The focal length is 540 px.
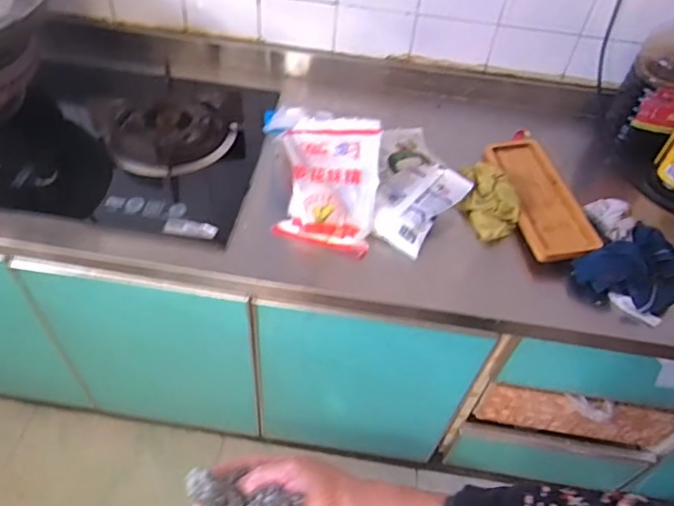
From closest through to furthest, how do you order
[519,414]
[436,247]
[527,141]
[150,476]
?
[436,247] < [527,141] < [519,414] < [150,476]

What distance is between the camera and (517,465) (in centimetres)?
134.3

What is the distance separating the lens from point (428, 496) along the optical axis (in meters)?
0.43

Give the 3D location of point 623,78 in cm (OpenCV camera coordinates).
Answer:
(55.1, -33.5, 105.2)

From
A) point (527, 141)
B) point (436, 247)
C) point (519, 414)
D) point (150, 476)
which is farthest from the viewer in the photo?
point (150, 476)

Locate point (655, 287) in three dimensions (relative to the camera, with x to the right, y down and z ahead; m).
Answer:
(0.475, 0.052, 0.817)

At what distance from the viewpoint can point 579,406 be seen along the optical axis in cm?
108.1

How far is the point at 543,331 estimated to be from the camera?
2.681 feet

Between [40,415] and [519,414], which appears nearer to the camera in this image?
[519,414]

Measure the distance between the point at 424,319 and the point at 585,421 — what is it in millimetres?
531

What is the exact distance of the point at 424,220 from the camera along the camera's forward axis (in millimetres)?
862

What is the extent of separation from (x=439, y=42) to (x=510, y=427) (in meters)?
0.85

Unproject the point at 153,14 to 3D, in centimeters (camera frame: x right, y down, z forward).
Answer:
(-38.4, -49.9, 112.8)

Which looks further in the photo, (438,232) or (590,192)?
(590,192)

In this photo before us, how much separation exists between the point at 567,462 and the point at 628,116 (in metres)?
0.80

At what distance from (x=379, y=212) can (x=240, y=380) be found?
0.78 m

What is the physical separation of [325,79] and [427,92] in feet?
0.85

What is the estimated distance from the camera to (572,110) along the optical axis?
1.23 metres

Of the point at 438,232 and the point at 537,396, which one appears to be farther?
the point at 537,396

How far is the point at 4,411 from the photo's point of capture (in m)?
1.42

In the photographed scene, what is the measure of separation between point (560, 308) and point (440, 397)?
42.6 centimetres

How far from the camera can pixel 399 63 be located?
1151 mm

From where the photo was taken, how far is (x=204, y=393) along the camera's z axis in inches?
57.52
